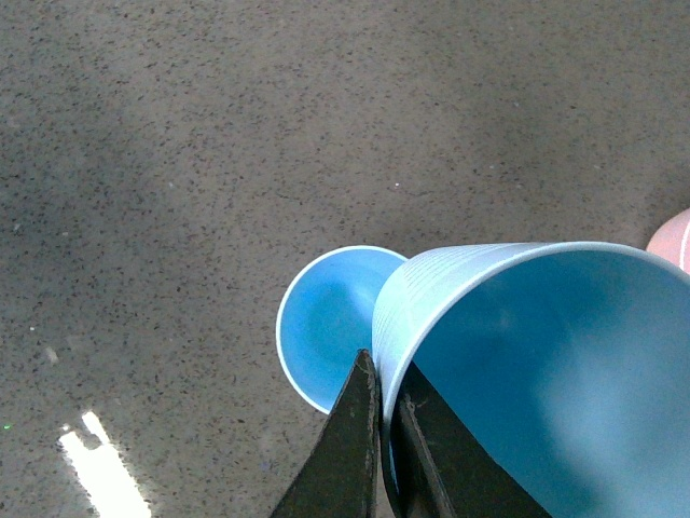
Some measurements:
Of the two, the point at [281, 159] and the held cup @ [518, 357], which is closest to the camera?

the held cup @ [518, 357]

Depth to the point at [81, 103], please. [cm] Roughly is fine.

around 27 centimeters

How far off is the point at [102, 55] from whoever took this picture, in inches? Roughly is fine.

around 11 inches

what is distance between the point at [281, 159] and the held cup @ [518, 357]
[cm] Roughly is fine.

around 19 centimeters

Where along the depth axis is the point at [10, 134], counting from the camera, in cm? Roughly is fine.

around 26 centimeters

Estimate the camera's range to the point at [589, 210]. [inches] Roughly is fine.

around 12 inches

